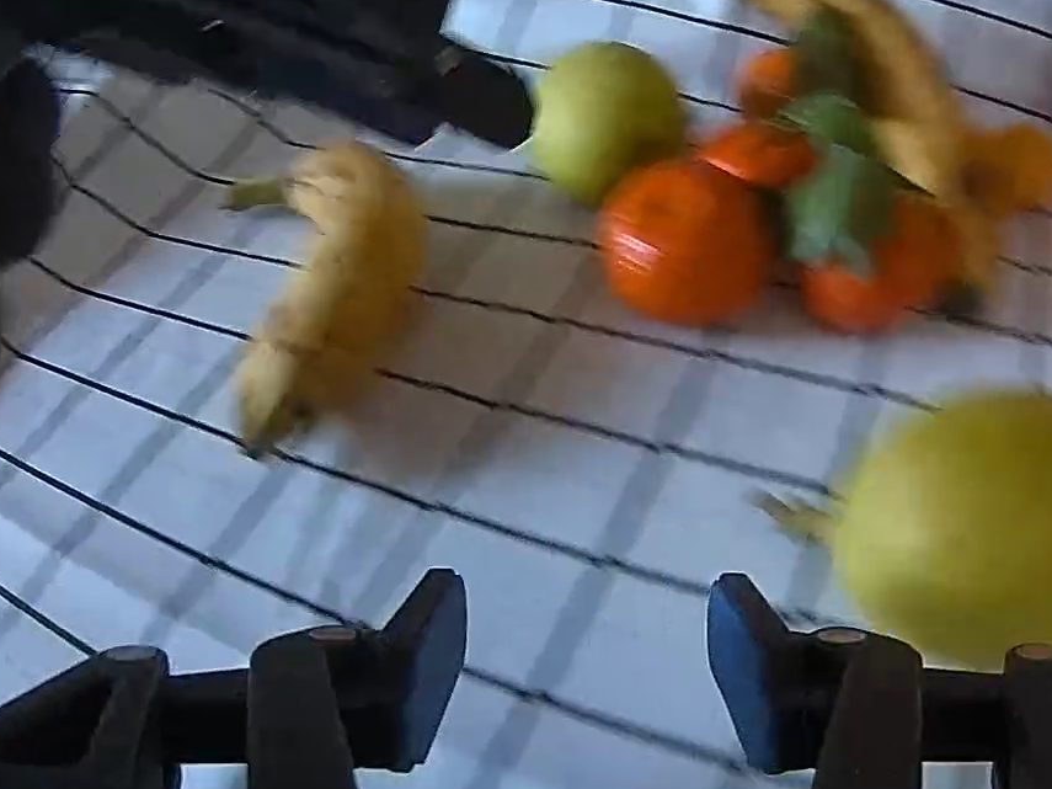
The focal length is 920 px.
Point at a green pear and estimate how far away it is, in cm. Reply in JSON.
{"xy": [610, 120], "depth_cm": 29.3}
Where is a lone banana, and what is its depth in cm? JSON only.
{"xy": [334, 286], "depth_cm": 25.7}
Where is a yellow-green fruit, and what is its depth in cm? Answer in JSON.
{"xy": [986, 526], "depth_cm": 15.5}
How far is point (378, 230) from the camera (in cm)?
27.6
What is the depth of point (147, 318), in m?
0.310
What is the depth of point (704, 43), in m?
0.370
